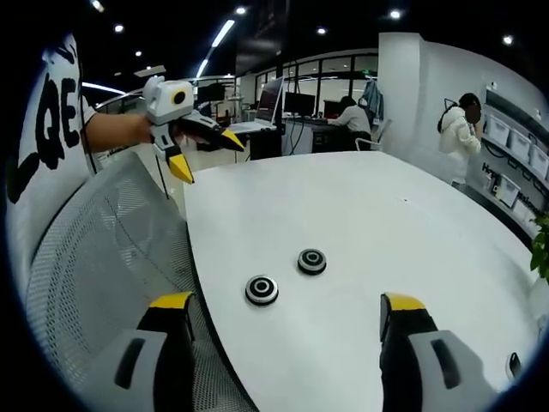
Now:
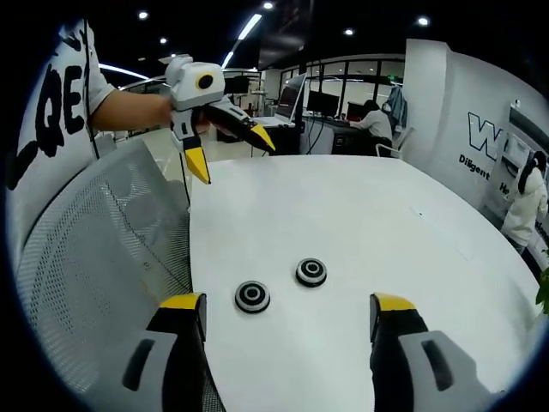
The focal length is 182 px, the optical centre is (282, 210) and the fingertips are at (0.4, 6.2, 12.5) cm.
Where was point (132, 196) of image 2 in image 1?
[132, 208]
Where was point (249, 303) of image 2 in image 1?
[259, 295]
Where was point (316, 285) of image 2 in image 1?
[318, 273]
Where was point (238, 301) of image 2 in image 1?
[249, 295]
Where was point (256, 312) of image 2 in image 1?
[267, 304]
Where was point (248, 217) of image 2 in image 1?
[243, 218]
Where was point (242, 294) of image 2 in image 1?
[252, 288]
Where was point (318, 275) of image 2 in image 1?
[319, 264]
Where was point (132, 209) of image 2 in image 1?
[133, 220]
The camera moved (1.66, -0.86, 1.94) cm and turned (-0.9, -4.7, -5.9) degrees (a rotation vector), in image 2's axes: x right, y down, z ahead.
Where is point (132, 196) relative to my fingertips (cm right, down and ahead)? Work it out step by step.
Match in image 1: (132, 208)
Lens distortion: too large to triangulate
Depth ≈ 20.6 cm
Right of the camera ≈ -22.9 cm
Down from the camera ≈ -2.0 cm
Offset = (right, down, depth) - fingertips = (-22.9, -2.0, 20.6) - (0.4, 6.2, 12.5) = (-23.3, -8.2, 8.1) cm
Would closing now pinch that exact spot? no
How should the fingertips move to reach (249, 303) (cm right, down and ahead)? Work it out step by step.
Match in image 1: (259, 295)
Lens distortion: small
Without the rotation = (259, 295) rotated by (0.9, 4.7, 5.9) degrees = (266, 289)
Disparity in x = 266 - 249 = 17 px
Pixels from centre = 266 - 282 = -16 px
Depth = (focal length · move right - pixels from centre · move ahead) / disparity = (182 · 1.66 - (-16) · 1.94) / 17 = (302.12 - (-31.04)) / 17 = 333.16 / 17 = 19.6 cm
Right of the camera ≈ -4.1 cm
Down from the camera ≈ 11.2 cm
Offset = (right, down, depth) - fingertips = (-4.1, 11.2, 19.6) - (0.4, 6.2, 12.5) = (-4.5, 5.0, 7.1) cm
Would closing now pinch that exact spot? no
